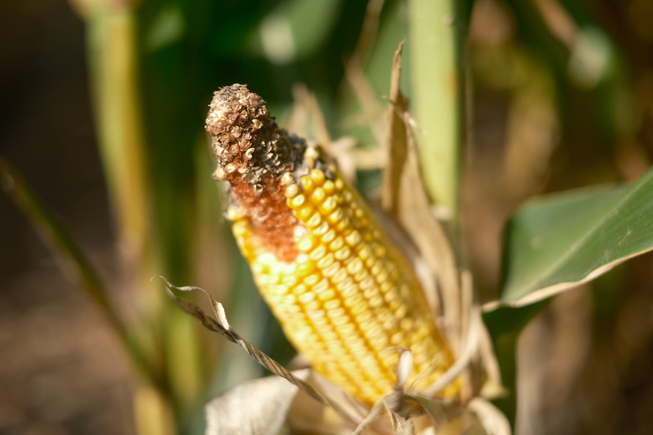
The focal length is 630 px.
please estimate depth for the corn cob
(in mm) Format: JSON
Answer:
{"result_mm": 237}
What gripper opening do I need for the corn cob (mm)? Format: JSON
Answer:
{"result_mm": 53}
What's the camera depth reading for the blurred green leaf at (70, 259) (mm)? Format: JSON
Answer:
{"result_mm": 353}
